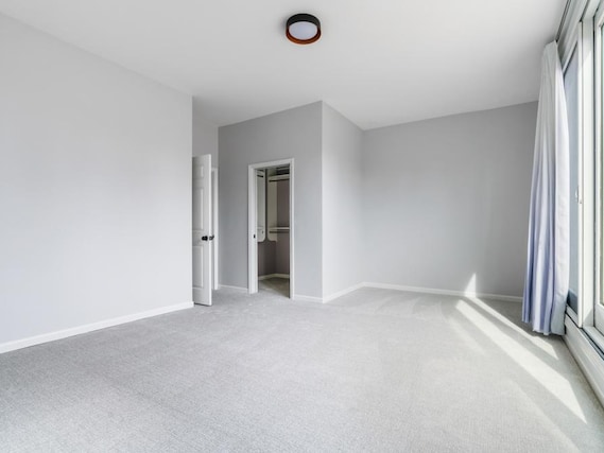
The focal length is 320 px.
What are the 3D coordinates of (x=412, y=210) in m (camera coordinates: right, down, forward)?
(1.83, -0.26, 5.26)

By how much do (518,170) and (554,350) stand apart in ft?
9.17

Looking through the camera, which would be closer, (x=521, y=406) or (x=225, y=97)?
(x=521, y=406)

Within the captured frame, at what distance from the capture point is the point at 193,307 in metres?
4.17

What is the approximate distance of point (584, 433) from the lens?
1.57m

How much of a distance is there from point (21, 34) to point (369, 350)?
13.2 ft

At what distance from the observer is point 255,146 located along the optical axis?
5.06m

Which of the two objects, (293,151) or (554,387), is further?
(293,151)

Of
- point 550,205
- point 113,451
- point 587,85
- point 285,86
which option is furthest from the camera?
point 285,86

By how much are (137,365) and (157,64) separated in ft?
9.82

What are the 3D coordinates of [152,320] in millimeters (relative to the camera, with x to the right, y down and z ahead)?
(-1648, 1041, 3532)

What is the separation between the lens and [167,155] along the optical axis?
12.9 feet

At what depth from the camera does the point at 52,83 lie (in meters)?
2.96

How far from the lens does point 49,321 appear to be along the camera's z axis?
9.54 feet

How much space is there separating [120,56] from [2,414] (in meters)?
3.19

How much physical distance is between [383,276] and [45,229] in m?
4.61

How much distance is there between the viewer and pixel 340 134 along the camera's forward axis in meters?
4.91

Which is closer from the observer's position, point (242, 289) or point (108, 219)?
point (108, 219)

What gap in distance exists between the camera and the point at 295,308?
160 inches

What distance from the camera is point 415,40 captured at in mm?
2977

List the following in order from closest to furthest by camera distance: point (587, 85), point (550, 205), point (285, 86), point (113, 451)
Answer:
point (113, 451), point (587, 85), point (550, 205), point (285, 86)

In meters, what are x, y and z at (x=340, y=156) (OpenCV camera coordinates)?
(0.59, -1.08, 4.90)

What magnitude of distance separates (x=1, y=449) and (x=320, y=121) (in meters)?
4.17
